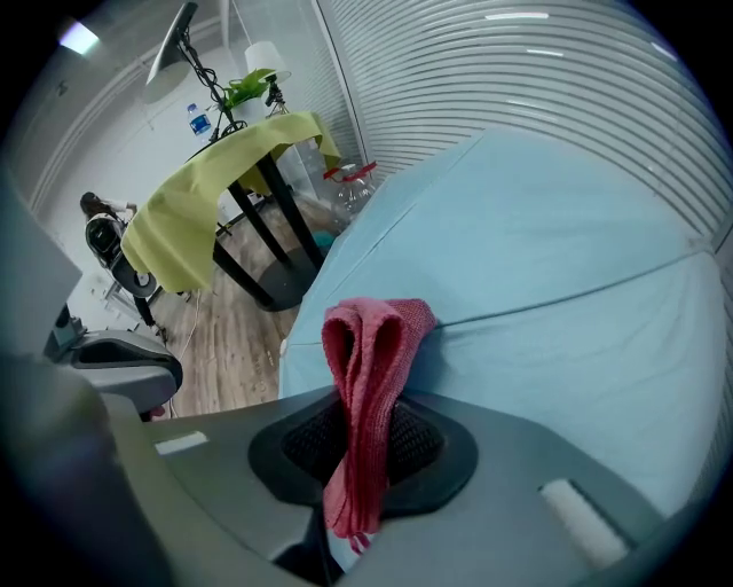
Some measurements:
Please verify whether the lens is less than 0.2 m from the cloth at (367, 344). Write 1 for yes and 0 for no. 1
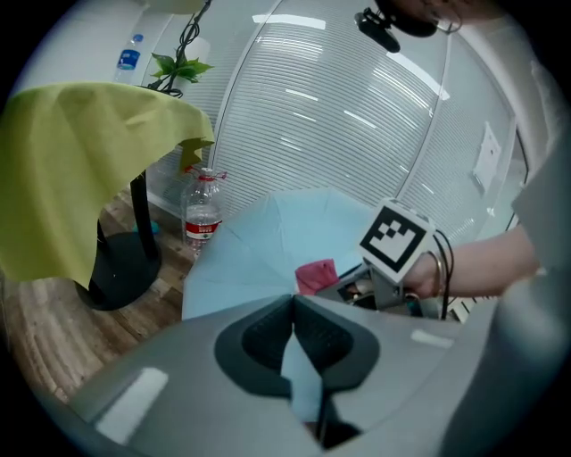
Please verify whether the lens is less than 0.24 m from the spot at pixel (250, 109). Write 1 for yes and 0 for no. 0
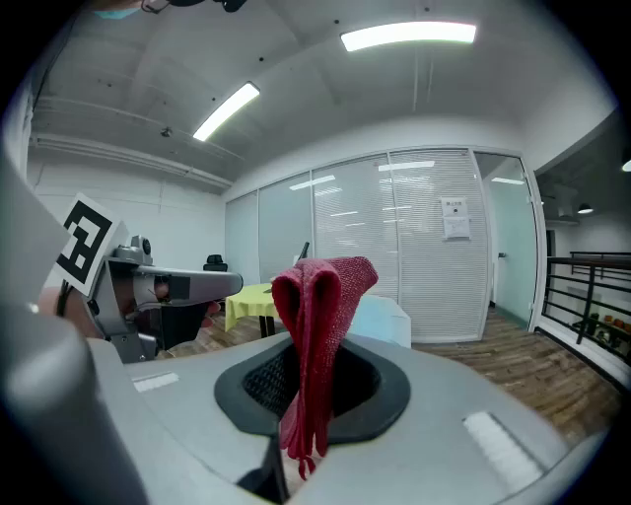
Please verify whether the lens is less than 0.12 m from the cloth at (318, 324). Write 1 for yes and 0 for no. 1
